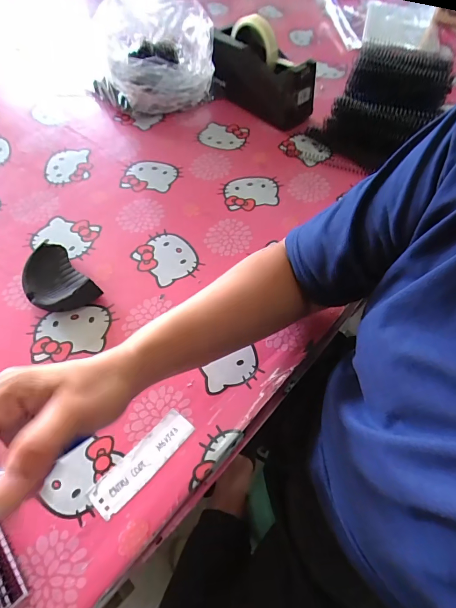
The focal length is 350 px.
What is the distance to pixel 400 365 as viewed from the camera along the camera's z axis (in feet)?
0.772

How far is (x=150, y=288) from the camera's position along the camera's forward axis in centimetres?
43.7

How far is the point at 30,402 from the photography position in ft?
0.645

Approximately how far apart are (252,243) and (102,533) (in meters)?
0.362

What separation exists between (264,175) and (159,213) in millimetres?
177

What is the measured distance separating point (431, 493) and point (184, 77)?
64.7 centimetres

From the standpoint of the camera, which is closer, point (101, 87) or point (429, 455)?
point (429, 455)

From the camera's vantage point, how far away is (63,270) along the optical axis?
1.417 ft

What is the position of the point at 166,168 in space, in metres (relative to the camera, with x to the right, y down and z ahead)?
(-0.096, -0.213, 0.557)

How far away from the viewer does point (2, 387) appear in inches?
7.56

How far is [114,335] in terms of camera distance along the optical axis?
1.320ft

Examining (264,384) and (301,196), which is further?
(301,196)

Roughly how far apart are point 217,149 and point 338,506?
1.726 ft

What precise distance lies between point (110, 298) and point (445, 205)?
0.351 m

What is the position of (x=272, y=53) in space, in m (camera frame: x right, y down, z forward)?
(0.073, -0.413, 0.584)

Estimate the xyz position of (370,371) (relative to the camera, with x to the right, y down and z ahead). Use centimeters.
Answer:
(10.8, 5.2, 27.0)

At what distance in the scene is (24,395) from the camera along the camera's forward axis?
0.640 feet

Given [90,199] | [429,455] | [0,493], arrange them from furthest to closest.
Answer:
[90,199] > [429,455] > [0,493]

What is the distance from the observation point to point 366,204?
27.6 cm

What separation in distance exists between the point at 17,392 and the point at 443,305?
0.256 metres

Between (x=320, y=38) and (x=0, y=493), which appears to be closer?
(x=0, y=493)

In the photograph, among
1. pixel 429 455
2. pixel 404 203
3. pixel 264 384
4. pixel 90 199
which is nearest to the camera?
pixel 429 455

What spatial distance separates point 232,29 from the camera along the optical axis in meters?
0.597
